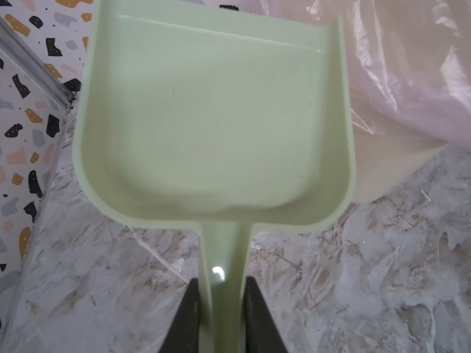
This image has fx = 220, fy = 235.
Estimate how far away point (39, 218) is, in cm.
42.2
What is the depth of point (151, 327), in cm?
29.2
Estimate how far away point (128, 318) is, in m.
0.301
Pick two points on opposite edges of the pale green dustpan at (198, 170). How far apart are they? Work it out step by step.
True size ≈ 11.9 cm
Edges: (73, 150), (350, 196)
Size in pixels = √((350 − 73)² + (196 − 150)²) = 281 px
